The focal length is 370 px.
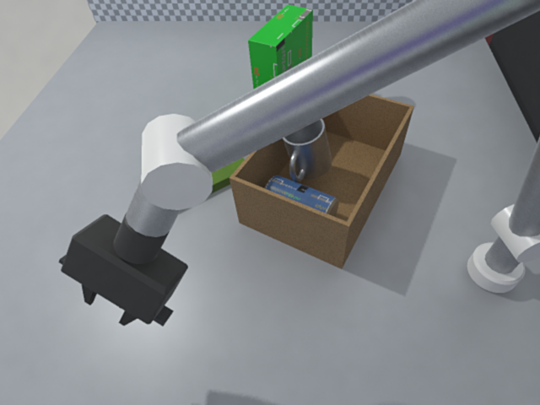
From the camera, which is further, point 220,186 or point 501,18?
point 220,186

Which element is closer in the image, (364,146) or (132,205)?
(132,205)

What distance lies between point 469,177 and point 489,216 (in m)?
0.094

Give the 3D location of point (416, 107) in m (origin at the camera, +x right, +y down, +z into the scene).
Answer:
(0.337, -0.219, 0.851)

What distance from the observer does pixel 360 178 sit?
72.2 cm

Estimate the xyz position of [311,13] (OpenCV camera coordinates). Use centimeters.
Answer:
(8.2, -36.9, 73.1)

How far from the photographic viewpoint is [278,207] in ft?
1.873

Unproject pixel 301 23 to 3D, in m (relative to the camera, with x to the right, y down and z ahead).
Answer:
(0.060, -0.339, 0.705)

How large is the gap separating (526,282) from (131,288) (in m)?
0.572

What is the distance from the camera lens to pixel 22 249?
67.2 centimetres

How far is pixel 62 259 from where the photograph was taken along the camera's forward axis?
39.4cm

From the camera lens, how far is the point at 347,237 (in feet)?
1.747

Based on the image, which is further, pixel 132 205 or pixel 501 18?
pixel 132 205

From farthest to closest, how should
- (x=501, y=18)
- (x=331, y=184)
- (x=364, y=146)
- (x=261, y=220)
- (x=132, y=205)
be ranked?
1. (x=364, y=146)
2. (x=331, y=184)
3. (x=261, y=220)
4. (x=132, y=205)
5. (x=501, y=18)

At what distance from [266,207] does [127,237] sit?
27.5cm

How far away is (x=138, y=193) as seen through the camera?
326mm

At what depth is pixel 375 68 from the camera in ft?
0.814

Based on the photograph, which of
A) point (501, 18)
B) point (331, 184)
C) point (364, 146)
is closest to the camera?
point (501, 18)

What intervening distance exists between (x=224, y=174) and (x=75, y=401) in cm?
42.3

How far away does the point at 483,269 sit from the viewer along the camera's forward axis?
0.550 metres

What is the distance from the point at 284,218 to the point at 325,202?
7.5 centimetres

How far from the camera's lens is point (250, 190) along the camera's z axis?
57.8cm

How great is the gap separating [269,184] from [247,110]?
1.200 feet
